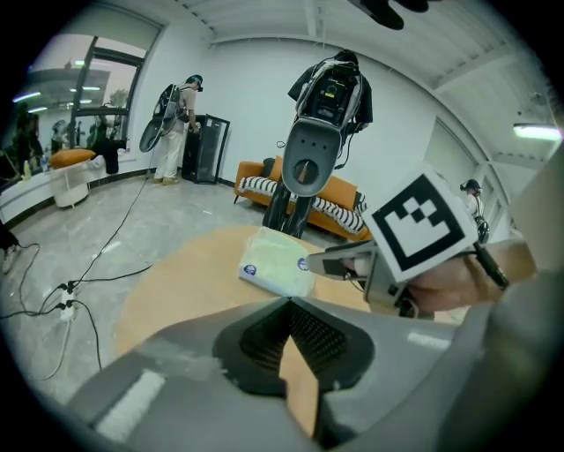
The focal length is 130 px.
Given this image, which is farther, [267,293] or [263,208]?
[263,208]

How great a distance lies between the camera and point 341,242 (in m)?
1.564

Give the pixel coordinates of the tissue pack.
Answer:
[275, 263]

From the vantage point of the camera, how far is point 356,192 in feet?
5.339

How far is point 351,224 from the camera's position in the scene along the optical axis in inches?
49.78

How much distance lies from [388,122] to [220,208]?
236.3 centimetres

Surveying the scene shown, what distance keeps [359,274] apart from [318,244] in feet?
4.104

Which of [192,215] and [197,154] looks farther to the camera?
[197,154]

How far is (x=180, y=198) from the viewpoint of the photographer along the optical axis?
4.080ft

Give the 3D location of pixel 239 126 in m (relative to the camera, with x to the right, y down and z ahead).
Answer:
(-0.689, -1.491, 1.622)

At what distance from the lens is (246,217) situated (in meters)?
1.348

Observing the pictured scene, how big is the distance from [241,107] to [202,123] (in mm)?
611

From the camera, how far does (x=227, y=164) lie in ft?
6.243

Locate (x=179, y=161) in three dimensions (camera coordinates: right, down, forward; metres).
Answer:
(-1.992, -1.233, 1.941)

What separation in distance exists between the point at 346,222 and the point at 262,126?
167.9cm

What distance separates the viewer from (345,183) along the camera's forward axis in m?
1.541

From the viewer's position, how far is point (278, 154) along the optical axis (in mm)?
1714

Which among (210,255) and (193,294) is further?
(210,255)
